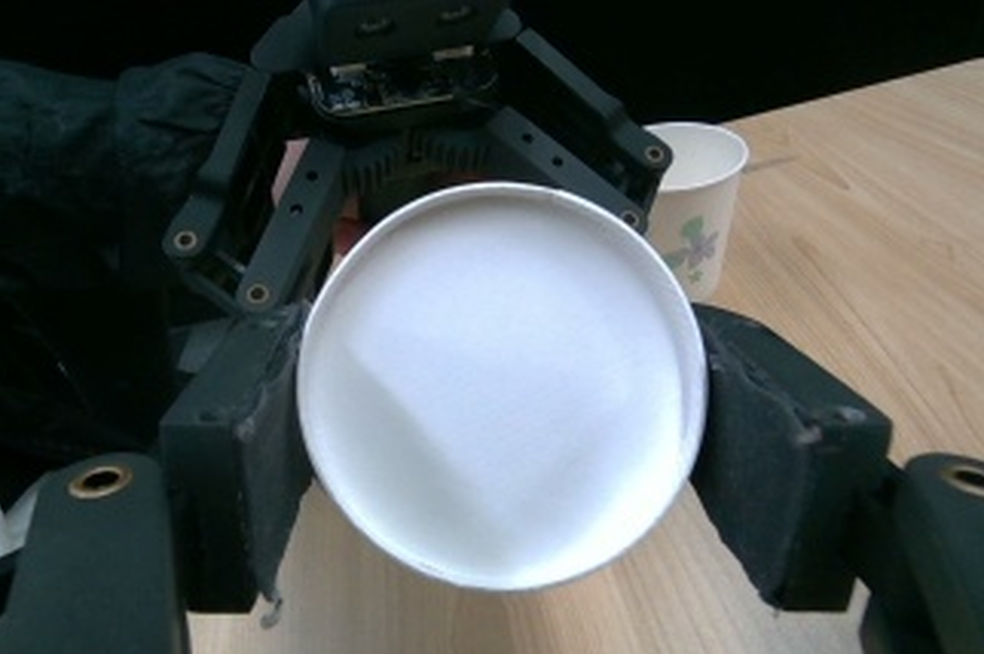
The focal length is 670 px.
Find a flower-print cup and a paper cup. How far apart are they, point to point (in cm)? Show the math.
Flower-print cup: at (695, 206), depth ~ 31.5 cm
Paper cup: at (499, 380), depth ~ 8.8 cm
Offset in the image plane ~ 12.9 cm
Depth offset = 31.5 - 8.8 = 22.7 cm
Straight-line distance = sqrt(offset in the image plane**2 + depth offset**2) = sqrt(12.9**2 + 22.7**2) = 26.1 cm
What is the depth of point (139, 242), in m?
0.30
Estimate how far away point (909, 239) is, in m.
0.36
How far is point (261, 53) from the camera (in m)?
0.18
